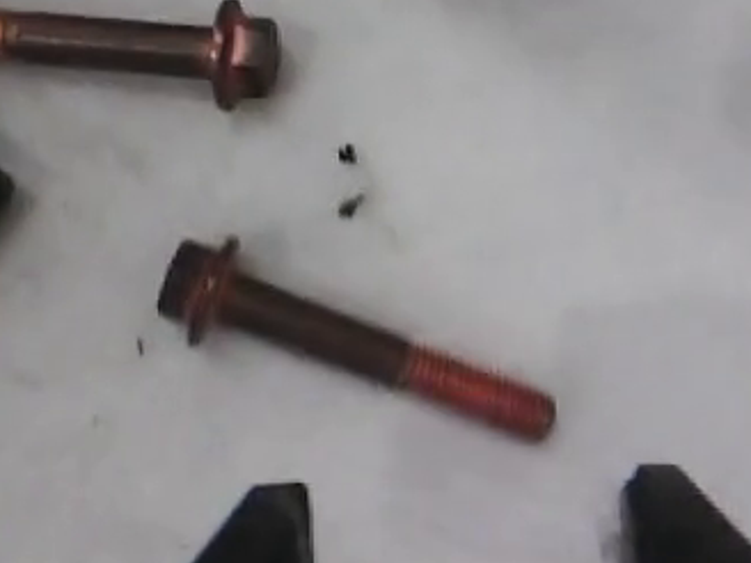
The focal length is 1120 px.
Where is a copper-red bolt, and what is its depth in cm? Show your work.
Location: (209, 291)
Opposite edges: (165, 278), (501, 375)
Apparent size = sqrt((501 - 165)**2 + (375 - 278)**2) = 350 px
Real size ~ 5.9 cm
Distance from the camera = focal length * real size / apparent size = 1120 * 5.9 / 350 = 18.9 cm
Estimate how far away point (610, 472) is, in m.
0.20
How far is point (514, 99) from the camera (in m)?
0.20
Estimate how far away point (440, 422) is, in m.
0.20
